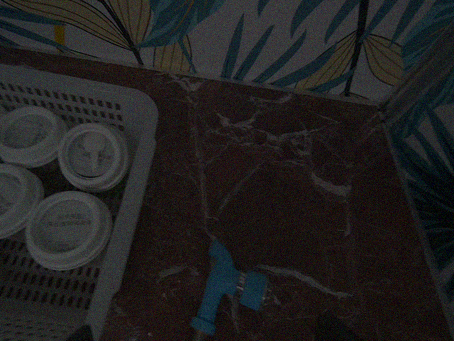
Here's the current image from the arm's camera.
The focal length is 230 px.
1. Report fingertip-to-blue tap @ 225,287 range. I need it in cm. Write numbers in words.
eighteen centimetres
